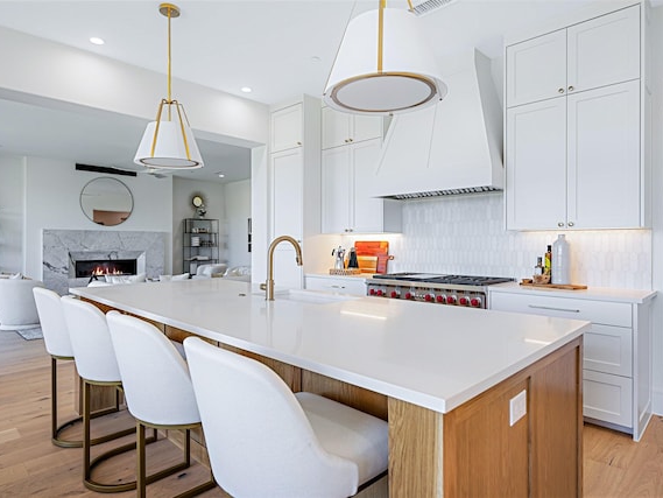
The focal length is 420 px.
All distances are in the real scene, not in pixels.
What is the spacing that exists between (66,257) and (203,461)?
24.6 ft

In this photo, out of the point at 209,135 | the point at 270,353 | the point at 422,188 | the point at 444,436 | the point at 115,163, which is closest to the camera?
the point at 444,436

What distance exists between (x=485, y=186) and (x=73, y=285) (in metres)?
8.24

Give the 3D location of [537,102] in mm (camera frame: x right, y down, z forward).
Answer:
(1498, -1068, 3123)

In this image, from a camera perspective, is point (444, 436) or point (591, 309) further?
point (591, 309)

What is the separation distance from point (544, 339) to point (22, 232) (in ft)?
30.6

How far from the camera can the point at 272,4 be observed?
112 inches

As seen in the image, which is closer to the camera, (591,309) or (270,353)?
(270,353)

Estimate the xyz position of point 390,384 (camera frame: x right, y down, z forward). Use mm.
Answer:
(129, 293, 925)

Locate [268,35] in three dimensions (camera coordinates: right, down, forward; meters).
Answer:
(-0.49, -1.66, 3.29)

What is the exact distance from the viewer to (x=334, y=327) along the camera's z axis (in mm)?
1510

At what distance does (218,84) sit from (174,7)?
1368 millimetres

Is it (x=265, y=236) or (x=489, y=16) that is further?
(x=265, y=236)

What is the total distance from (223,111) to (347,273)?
2140 millimetres

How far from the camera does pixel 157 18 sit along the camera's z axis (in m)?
2.98

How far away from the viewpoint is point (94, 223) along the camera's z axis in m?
8.68

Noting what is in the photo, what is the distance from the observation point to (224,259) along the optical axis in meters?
10.9

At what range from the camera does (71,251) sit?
8.28 metres

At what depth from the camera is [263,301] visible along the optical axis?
7.18ft

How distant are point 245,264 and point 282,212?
19.1ft

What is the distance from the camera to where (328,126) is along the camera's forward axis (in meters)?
4.71

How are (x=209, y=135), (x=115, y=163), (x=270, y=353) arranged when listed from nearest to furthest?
(x=270, y=353), (x=209, y=135), (x=115, y=163)

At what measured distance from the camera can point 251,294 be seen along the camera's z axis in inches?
96.6
